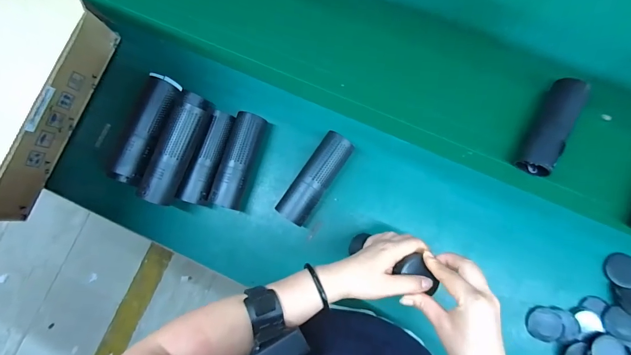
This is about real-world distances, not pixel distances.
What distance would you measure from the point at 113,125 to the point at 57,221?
1.100 meters

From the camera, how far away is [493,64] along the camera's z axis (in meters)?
0.613

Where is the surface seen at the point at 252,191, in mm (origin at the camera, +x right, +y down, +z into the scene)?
(-112, 25, 587)

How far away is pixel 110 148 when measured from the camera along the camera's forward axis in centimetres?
61.5

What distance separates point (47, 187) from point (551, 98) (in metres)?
0.903

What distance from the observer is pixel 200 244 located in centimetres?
58.7

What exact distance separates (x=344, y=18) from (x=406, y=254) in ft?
1.596

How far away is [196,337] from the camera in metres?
0.318

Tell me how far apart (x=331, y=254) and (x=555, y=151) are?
0.397 m

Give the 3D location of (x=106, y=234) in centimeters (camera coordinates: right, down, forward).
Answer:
(-85.9, 23.2, 134.4)

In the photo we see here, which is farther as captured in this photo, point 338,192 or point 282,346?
point 338,192

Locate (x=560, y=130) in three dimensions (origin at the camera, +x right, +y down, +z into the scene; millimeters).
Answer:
(391, -75, 523)

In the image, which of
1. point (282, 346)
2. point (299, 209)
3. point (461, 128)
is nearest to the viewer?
point (282, 346)

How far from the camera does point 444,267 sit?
14.35 inches

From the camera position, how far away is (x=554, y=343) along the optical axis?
1.696ft

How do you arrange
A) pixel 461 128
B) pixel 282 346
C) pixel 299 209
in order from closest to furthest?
1. pixel 282 346
2. pixel 299 209
3. pixel 461 128

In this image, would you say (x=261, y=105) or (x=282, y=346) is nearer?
(x=282, y=346)

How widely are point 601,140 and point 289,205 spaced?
0.557 meters

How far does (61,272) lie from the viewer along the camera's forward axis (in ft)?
4.285

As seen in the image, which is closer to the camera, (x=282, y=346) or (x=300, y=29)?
(x=282, y=346)

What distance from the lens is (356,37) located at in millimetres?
656

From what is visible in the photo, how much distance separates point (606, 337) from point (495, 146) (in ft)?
1.109

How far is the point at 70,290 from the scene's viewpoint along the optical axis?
1303 mm
